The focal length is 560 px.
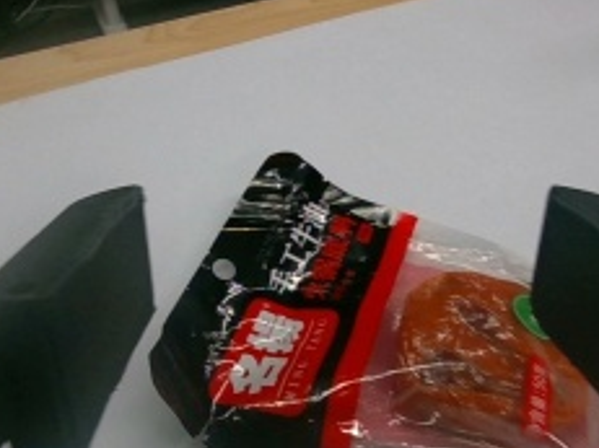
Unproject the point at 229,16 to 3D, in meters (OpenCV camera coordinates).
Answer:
(-0.046, -0.137, 0.380)

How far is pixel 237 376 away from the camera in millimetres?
171

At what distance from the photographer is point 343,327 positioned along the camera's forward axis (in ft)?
0.60

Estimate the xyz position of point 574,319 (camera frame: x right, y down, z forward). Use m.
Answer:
(0.046, 0.016, 0.092)

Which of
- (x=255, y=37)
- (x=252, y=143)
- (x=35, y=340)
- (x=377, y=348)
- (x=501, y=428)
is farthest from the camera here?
(x=255, y=37)

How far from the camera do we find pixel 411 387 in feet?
0.53

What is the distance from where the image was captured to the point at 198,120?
277 mm

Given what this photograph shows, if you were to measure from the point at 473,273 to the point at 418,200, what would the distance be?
0.177 feet

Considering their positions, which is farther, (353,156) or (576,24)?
(576,24)

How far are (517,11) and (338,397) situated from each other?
0.30 meters

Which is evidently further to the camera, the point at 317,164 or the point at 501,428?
the point at 317,164

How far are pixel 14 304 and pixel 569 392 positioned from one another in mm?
153

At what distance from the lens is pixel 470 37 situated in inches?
13.31

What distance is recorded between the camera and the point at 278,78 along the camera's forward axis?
0.30m

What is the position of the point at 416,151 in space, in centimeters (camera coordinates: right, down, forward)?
(5.5, -3.4, 26.5)

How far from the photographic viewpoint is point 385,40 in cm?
33.4

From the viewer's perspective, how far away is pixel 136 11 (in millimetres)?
1692

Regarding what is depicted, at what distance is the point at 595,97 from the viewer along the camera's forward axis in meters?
0.30

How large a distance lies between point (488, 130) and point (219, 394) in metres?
0.19

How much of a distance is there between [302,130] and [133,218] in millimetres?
183

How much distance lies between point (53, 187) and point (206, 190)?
0.07 metres

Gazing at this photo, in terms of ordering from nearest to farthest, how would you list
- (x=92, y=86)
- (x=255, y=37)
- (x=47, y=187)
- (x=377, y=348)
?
(x=377, y=348) → (x=47, y=187) → (x=92, y=86) → (x=255, y=37)

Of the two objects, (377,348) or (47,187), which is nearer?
(377,348)
